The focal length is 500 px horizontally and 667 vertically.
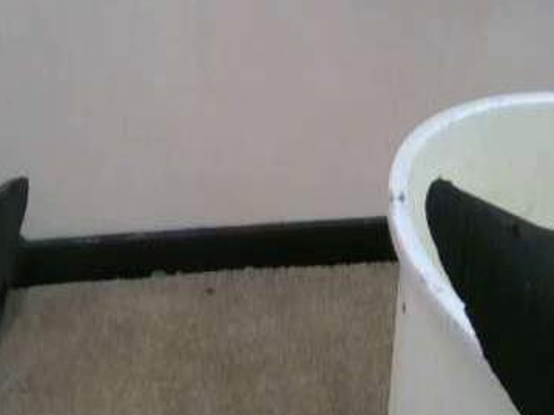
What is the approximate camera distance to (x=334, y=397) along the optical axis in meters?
0.539

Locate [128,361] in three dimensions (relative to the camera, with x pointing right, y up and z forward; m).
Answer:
(-0.166, -0.130, 0.545)

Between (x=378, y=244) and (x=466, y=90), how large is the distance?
16.9cm

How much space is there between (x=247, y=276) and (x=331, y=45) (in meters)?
0.235

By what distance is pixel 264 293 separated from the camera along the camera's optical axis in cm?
62.9

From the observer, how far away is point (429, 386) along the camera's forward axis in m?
0.263

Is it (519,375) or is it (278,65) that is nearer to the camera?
(519,375)

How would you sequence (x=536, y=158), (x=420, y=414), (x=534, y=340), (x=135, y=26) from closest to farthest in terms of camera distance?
(x=534, y=340), (x=420, y=414), (x=536, y=158), (x=135, y=26)

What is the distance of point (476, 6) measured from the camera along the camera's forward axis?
0.571m

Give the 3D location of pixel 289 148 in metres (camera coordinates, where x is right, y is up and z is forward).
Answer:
(0.013, 0.052, 0.608)

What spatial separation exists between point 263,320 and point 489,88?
1.055ft

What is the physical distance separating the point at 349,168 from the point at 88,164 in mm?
315

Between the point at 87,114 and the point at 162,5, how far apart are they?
13.1 cm

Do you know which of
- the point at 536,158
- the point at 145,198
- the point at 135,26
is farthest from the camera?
the point at 145,198

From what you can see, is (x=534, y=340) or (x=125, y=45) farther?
(x=125, y=45)

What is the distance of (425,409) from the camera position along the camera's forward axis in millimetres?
271

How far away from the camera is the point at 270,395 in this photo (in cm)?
53.2

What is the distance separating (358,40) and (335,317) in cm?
23.8

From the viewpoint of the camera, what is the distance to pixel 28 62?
52.1 cm

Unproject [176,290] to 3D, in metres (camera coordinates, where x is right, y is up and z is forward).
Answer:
(-0.127, -0.080, 0.627)

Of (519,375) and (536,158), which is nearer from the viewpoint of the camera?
(519,375)

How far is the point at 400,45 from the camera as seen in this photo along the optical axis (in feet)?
1.898

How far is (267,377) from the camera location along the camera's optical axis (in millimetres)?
548
